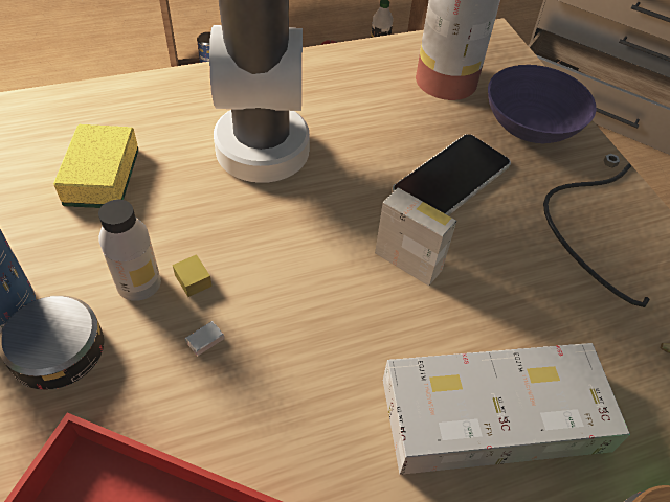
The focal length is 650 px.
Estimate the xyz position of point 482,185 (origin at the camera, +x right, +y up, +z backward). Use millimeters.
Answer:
(177, 79, -774)

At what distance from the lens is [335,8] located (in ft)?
7.532

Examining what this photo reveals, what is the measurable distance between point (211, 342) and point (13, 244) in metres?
0.254

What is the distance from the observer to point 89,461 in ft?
1.806

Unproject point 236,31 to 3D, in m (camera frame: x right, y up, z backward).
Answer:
(-0.095, 0.210, -0.622)

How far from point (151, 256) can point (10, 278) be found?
0.123m

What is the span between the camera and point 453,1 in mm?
777

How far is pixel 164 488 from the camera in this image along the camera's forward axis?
539 millimetres

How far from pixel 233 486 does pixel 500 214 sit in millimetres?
433

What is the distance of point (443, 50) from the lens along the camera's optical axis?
2.726 feet

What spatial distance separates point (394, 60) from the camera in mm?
937

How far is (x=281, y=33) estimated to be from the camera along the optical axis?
636 millimetres

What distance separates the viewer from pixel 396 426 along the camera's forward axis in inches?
22.02

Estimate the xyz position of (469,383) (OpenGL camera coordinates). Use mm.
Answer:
(120, -118, -571)

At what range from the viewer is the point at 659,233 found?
75.0 centimetres

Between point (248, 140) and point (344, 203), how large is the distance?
132 millimetres

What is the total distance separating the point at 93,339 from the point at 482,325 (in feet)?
1.232

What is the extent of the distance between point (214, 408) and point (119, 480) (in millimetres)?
97
